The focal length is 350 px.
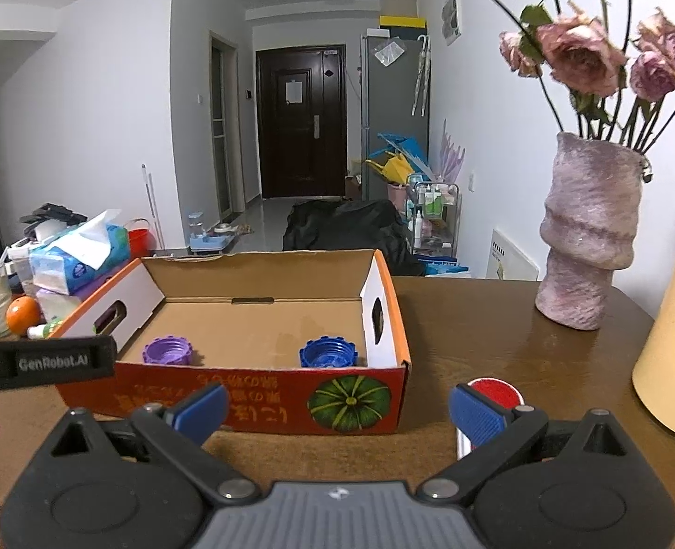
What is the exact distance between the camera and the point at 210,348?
0.357m

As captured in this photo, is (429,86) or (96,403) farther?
(429,86)

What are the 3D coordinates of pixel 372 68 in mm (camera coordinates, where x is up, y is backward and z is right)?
(1683, -2463, 276)

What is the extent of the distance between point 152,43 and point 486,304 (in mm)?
2914

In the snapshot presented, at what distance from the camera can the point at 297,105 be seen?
13.656ft

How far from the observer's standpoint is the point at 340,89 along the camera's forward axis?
4.056m

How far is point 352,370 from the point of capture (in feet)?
0.716

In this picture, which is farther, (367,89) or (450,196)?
(367,89)

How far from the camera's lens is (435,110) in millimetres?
2342

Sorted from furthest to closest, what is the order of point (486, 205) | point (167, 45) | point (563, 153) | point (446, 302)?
point (167, 45) > point (486, 205) > point (446, 302) > point (563, 153)

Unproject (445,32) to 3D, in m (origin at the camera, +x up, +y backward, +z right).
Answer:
(1.530, -1.720, 0.661)

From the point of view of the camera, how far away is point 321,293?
44.5 centimetres

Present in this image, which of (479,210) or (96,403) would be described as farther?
(479,210)

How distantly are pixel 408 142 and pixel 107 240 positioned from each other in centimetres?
227.0

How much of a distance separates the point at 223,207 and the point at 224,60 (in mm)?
1767

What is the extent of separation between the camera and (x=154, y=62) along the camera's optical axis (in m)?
2.048

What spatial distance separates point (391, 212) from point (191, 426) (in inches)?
56.17

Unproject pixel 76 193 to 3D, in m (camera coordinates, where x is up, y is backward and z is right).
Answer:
(0.792, -2.442, -2.348)

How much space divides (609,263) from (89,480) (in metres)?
0.456

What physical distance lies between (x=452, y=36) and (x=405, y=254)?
1.444 meters

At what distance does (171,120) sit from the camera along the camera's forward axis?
226.4 cm

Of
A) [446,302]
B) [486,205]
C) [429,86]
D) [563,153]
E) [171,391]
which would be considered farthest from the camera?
[429,86]

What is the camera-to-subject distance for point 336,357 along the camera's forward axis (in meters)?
0.316
